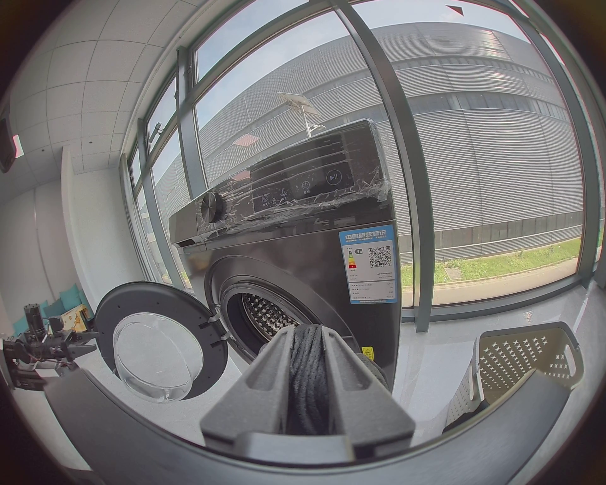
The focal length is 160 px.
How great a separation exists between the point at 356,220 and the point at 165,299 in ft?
1.682

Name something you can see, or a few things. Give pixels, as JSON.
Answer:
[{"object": "white perforated laundry basket", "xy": [523, 361]}]

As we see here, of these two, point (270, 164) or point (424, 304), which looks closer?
point (270, 164)

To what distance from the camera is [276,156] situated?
0.218m

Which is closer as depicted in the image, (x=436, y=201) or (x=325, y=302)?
(x=325, y=302)

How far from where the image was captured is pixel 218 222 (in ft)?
0.961

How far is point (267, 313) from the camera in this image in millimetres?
540

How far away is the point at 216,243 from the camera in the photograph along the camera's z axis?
0.325 meters

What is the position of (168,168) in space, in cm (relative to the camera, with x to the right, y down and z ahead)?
(-169.5, -91.9, 159.3)

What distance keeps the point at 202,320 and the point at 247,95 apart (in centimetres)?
137.5

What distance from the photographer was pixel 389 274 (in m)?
0.196

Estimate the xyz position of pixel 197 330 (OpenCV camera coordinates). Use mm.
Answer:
(-319, 267, 403)

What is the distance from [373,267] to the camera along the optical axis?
202mm

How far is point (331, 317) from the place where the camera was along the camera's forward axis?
0.260 m

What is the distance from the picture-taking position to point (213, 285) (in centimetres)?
41.1

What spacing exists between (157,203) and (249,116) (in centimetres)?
210.8

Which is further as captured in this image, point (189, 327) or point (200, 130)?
point (200, 130)

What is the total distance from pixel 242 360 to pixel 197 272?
357 millimetres
